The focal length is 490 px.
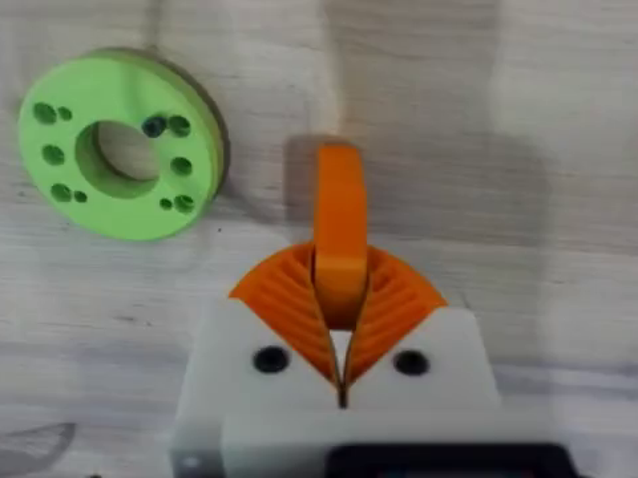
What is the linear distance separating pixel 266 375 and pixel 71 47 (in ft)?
0.570

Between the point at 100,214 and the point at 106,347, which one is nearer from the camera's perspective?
the point at 100,214

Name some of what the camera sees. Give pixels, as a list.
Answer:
- green ring (120, 141)

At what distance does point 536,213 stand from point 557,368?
0.118 metres

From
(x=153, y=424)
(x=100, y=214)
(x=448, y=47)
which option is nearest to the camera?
(x=448, y=47)

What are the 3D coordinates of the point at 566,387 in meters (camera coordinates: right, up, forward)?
(0.163, -0.097, 0.317)

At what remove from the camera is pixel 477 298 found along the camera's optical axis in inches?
11.07

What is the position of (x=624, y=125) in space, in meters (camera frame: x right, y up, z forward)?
(0.145, 0.054, 0.226)

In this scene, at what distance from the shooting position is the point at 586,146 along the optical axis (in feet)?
0.763

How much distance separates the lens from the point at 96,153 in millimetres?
236

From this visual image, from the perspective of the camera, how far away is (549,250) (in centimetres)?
26.3

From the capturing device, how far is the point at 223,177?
246 mm

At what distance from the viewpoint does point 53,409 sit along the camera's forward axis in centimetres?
34.3

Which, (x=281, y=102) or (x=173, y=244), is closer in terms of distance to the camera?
(x=281, y=102)

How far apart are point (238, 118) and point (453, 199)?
0.379ft

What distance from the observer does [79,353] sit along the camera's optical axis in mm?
314

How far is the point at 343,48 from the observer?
0.213 metres

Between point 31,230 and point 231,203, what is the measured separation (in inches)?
4.40
